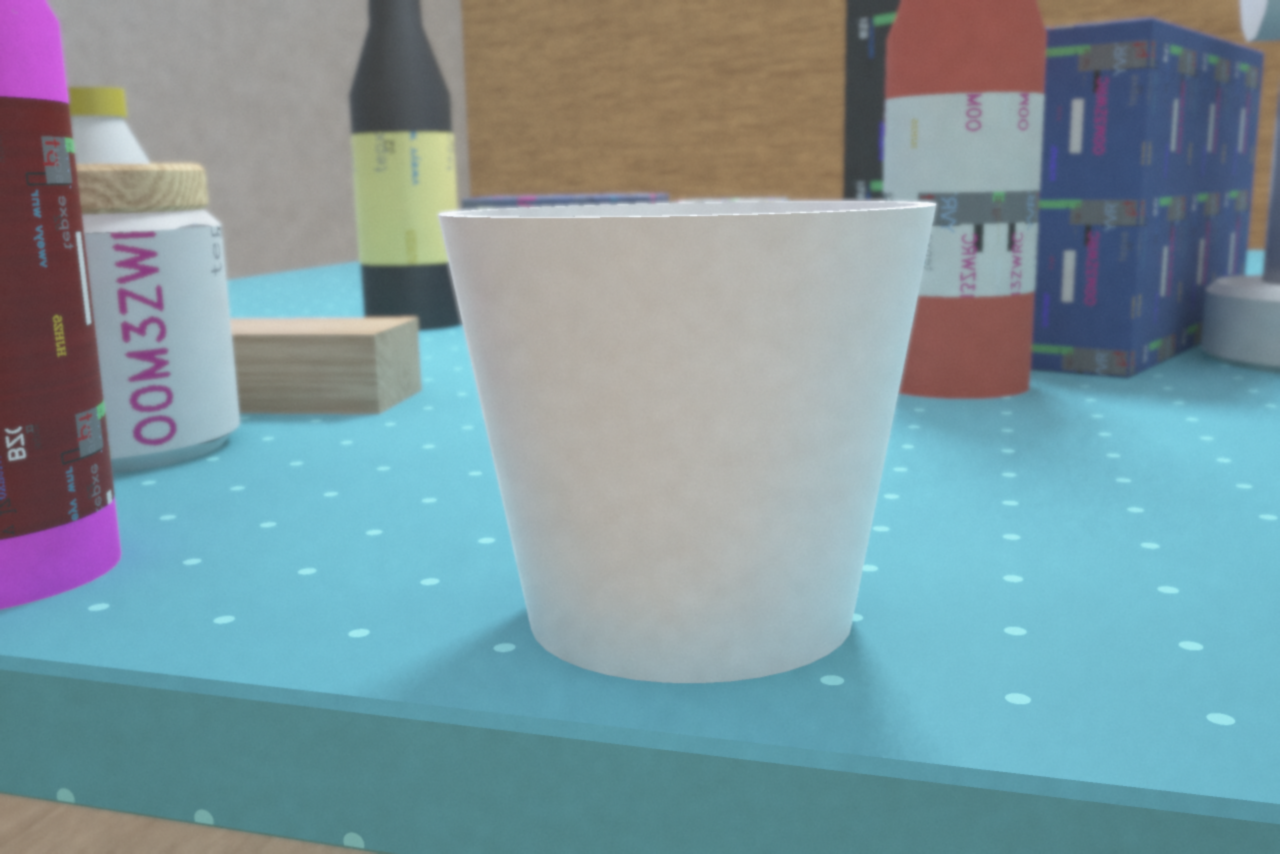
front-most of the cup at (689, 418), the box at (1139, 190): The cup
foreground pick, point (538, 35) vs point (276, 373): Point (276, 373)
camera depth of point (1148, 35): 46.6 cm
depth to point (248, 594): 25.7 cm
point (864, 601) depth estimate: 24.5 cm
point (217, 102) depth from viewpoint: 385.9 cm
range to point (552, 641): 21.9 cm
